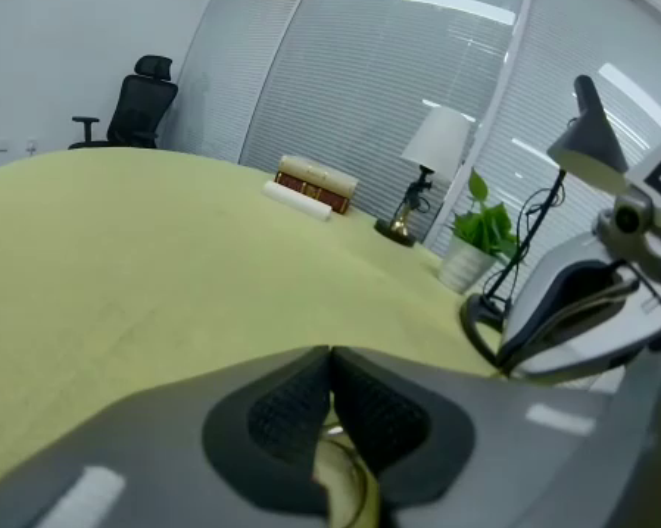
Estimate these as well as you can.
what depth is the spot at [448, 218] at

0.790 m.

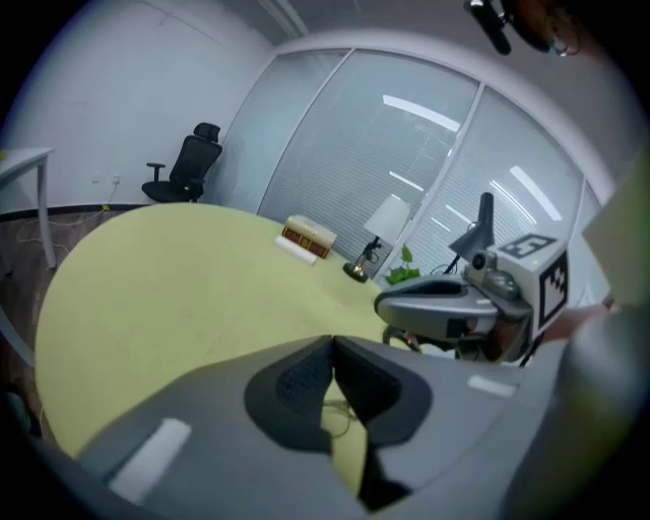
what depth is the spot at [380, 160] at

0.833 m.

